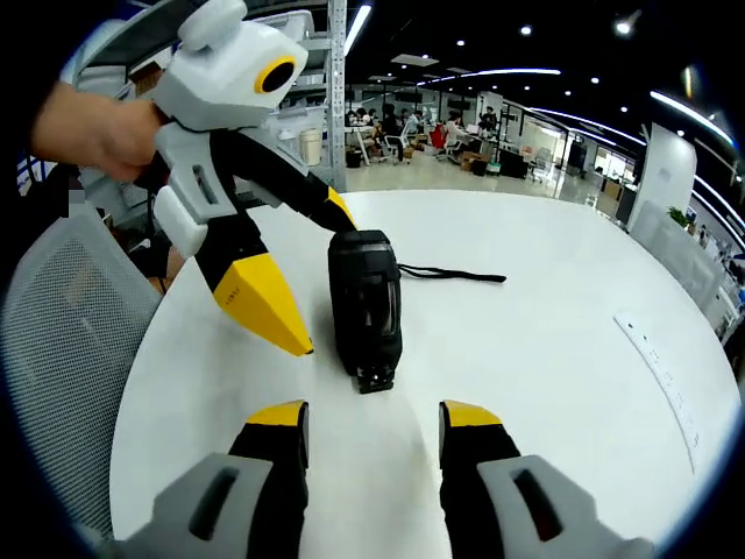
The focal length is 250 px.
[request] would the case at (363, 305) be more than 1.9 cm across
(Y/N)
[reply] Y
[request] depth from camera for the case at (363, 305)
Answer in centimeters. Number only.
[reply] 14.4
